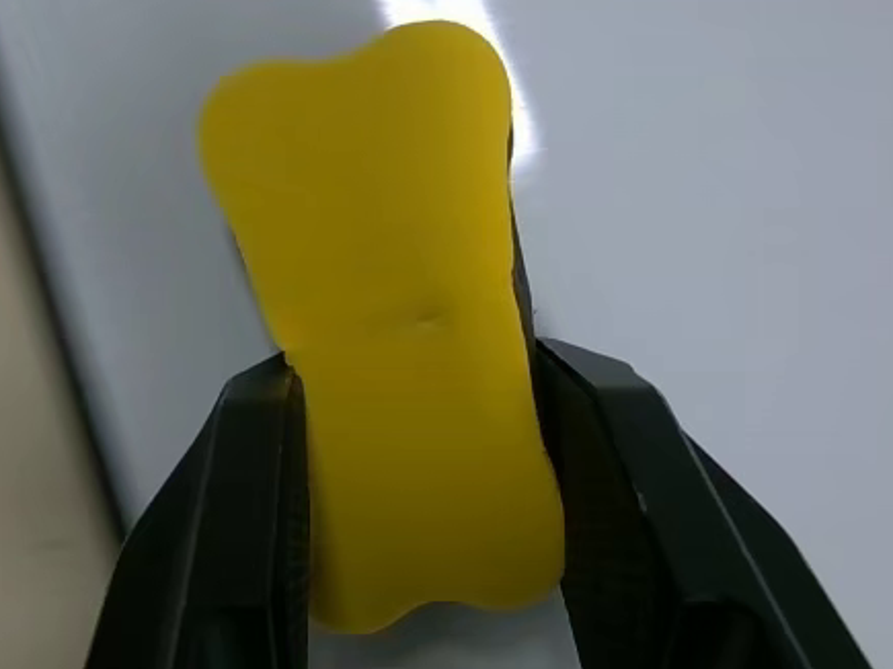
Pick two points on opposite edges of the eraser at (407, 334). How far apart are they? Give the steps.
True span ≈ 6.0 cm
Edge pixels: (339, 57), (475, 607)
Span in pixels = √((475 − 339)² + (607 − 57)²) = 567 px
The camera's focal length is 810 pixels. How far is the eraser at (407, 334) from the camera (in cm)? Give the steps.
Distance from the camera = focal length × true span ÷ span in pixels = 810 × 6.0 ÷ 567 = 8.6 cm
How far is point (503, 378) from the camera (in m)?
0.083
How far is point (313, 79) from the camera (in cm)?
8.9
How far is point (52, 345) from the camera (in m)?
0.109
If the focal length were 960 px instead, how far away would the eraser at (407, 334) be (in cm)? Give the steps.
Distance from the camera = focal length × true span ÷ span in pixels = 960 × 6.0 ÷ 567 = 10.2 cm
